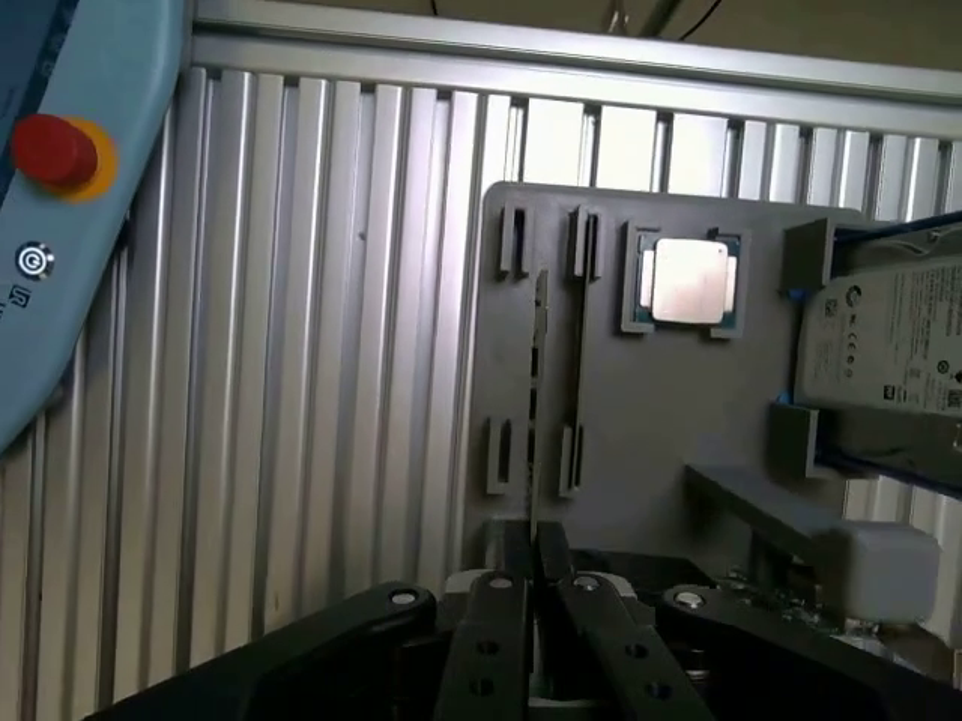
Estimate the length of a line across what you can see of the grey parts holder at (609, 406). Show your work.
Physical size ~ 16.6 cm
Edges: (474, 371), (781, 392)
Apparent size = sqrt((781 - 474)**2 + (392 - 371)**2) = 308 px
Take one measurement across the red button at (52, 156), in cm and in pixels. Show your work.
Physical size ~ 2.7 cm
Edges: (45, 184), (63, 120)
Apparent size = sqrt((63 - 45)**2 + (184 - 120)**2) = 66 px
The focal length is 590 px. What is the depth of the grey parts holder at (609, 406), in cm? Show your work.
Depth = focal length * physical size / apparent size = 590 * 16.6 / 308 = 31.8 cm
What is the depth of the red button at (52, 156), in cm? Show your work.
Depth = focal length * physical size / apparent size = 590 * 2.7 / 66 = 24.1 cm
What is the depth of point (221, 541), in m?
0.315
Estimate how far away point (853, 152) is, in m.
0.325
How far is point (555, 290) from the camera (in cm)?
31.1
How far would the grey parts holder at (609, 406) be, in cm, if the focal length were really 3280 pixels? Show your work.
Depth = focal length * physical size / apparent size = 3280 * 16.6 / 308 = 176.8 cm
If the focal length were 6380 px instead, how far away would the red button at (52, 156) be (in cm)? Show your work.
Depth = focal length * physical size / apparent size = 6380 * 2.7 / 66 = 261.0 cm
